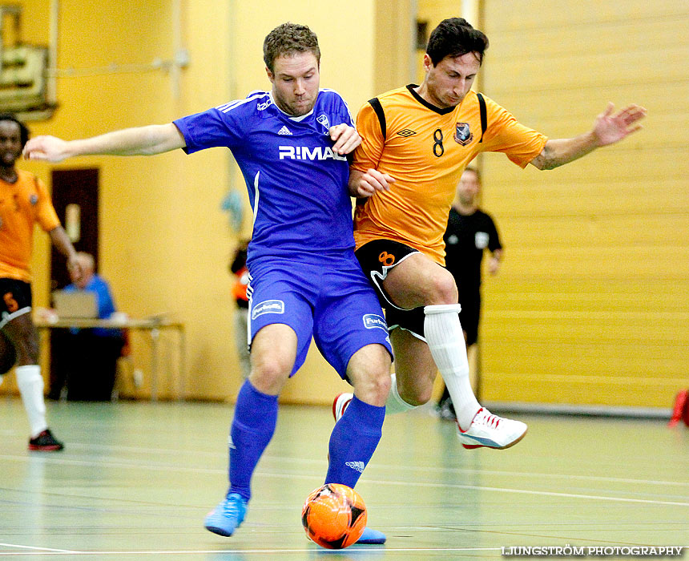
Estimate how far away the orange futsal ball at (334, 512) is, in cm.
836.7
